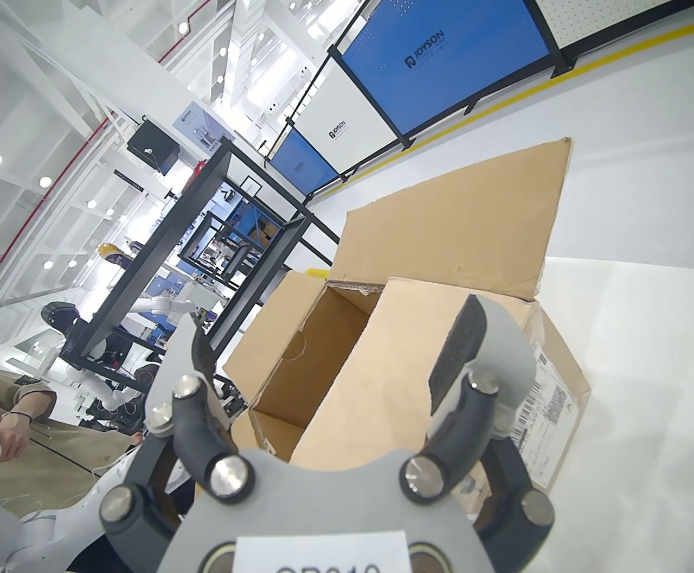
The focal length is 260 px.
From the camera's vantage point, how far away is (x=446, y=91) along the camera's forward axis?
204.8 cm

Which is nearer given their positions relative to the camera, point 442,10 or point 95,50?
point 442,10

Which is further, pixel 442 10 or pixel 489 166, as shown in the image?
pixel 442 10

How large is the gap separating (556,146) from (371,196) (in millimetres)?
2673

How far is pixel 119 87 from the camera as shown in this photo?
3.193m

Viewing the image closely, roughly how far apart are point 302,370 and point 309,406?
6.2cm

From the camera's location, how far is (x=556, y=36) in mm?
1355

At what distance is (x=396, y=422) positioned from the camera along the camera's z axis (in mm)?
193

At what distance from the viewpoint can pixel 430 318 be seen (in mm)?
217

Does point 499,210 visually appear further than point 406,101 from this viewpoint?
No

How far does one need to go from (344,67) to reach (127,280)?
8.611 ft

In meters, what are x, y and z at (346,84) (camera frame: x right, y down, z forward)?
(0.105, -1.964, 2.464)

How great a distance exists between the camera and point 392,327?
23.9 cm

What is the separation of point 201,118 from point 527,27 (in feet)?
12.378

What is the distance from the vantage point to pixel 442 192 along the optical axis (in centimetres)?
26.9

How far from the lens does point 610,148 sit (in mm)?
979

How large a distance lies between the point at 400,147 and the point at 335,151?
3.123ft

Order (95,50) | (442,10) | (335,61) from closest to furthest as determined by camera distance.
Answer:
(442,10), (335,61), (95,50)

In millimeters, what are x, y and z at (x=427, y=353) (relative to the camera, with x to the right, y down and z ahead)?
(71, 52, 204)

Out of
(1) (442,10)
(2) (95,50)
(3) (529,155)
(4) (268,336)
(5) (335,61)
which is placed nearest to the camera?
(3) (529,155)

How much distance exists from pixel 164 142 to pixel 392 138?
3076 mm

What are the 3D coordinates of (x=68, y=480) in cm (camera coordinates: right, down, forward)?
(-60.7, 43.7, 55.9)

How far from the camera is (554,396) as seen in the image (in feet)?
0.641
